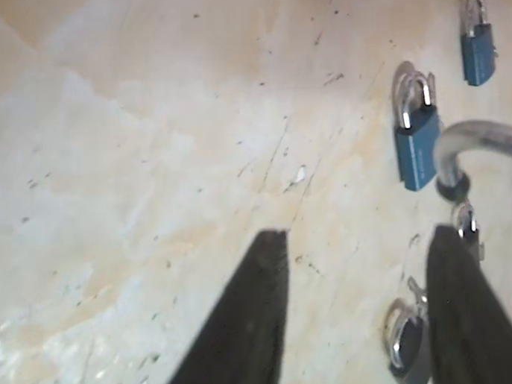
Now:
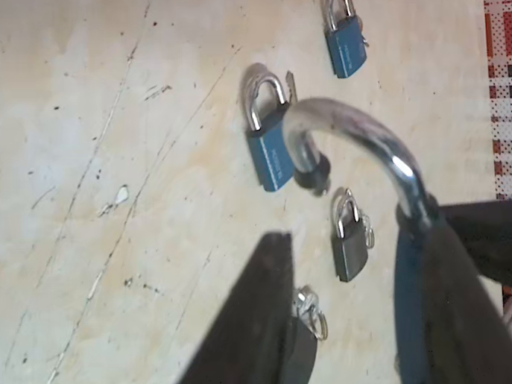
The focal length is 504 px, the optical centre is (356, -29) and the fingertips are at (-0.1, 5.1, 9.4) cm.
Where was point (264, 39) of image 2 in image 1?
[415, 37]
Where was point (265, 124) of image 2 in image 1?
[414, 123]
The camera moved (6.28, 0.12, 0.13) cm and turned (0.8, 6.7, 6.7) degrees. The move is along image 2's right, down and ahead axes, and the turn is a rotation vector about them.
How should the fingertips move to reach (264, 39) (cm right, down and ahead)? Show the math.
Match in image 1: (415, 37)
Lens distortion: small
Without the rotation = (415, 37) rotated by (-0.8, -6.7, -6.7) degrees = (364, 40)
Disparity in x = 364 - 264 = 100 px
Pixels from centre = 364 - 356 = 8 px
Depth = (focal length · move right - pixels from centre · move ahead) / disparity = (504 · 6.28 - 8 · 0.13) / 100 = (3165.12 - 1.04) / 100 = 3164.08 / 100 = 31.6 cm
Right of the camera ≈ -5.7 cm
Down from the camera ≈ 4.0 cm
Offset = (right, down, depth) - fingertips = (-5.7, 4.0, 31.6) - (-0.1, 5.1, 9.4) = (-5.6, -1.1, 22.2) cm
Would the fingertips close on that exact spot? no
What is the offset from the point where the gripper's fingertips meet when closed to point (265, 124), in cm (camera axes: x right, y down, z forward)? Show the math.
Match in image 1: (414, 123)
Lens distortion: small
Without the rotation = (414, 123) rotated by (-0.8, -6.7, -6.7) degrees = (373, 125)
Disparity in x = 373 - 265 = 108 px
Pixels from centre = 373 - 356 = 17 px
Depth = (focal length · move right - pixels from centre · move ahead) / disparity = (504 · 6.28 - 17 · 0.13) / 108 = (3165.12 - 2.21) / 108 = 3162.91 / 108 = 29.3 cm
Right of the camera ≈ -5.3 cm
Down from the camera ≈ 8.3 cm
Offset = (right, down, depth) - fingertips = (-5.3, 8.3, 29.3) - (-0.1, 5.1, 9.4) = (-5.2, 3.2, 19.9) cm
Would the fingertips close on that exact spot? no
